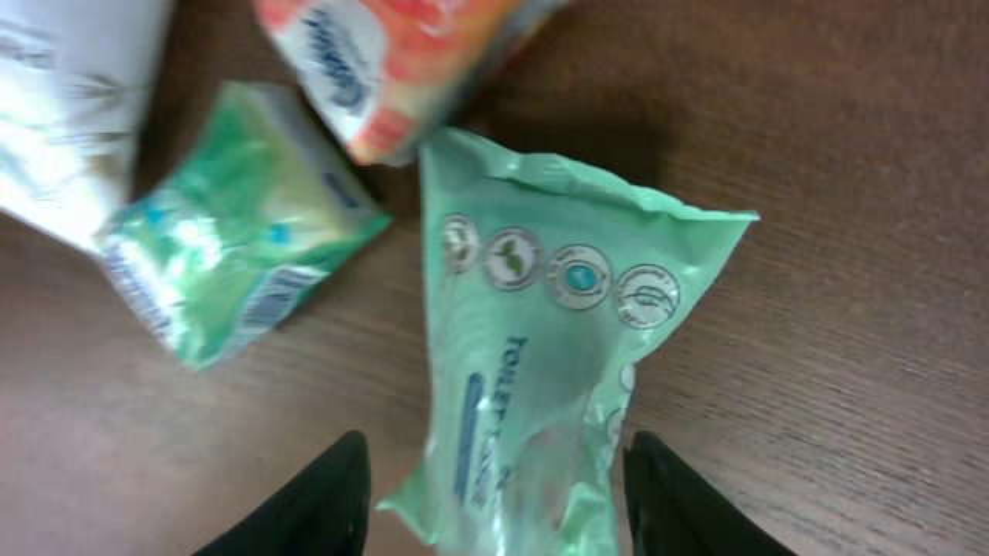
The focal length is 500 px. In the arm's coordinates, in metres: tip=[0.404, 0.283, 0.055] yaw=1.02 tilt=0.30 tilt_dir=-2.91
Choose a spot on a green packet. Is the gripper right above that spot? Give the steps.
Green packet: pixel (224, 246)
Going straight down, the gripper lands at: (502, 426)
Gap right in the picture: about -0.076 m
Gap up in the picture: about 0.034 m
Picture right, in the arm's axes = (cos(yaw), sin(yaw)) = (cos(1.02), sin(1.02)) = (0.523, 0.852)
Picture up, in the arm's axes = (-sin(yaw), cos(yaw)) = (-0.852, 0.523)
Move = gap right * picture right + gap up * picture up = -0.076 * (0.523, 0.852) + 0.034 * (-0.852, 0.523) = (-0.069, -0.047) m
Goal = tip + move = (0.404, 0.283) + (-0.069, -0.047) = (0.335, 0.236) m
Distance to move = sqrt((-0.069)^2 + (-0.047)^2) = 0.083 m
Lined up (within 0.02 m)? 0.083 >= 0.02, so no
